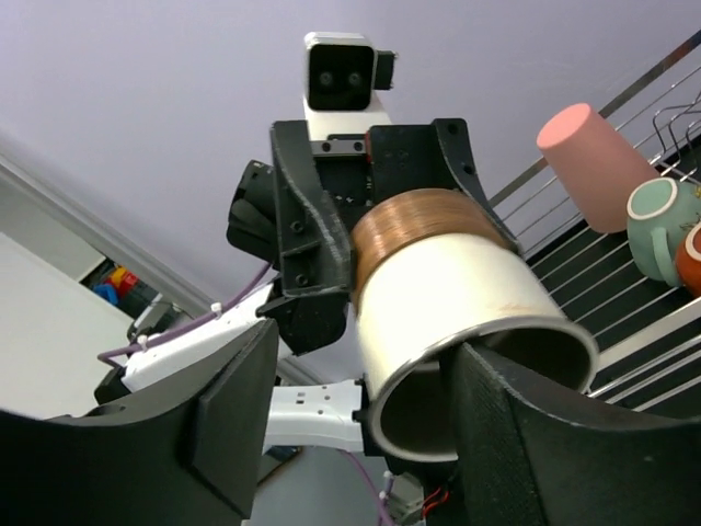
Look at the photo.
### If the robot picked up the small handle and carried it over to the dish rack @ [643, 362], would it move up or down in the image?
down

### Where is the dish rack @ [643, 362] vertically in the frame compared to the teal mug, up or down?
down

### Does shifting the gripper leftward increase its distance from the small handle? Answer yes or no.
yes

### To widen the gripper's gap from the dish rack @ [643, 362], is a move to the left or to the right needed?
left

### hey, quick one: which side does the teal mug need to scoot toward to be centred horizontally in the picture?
left

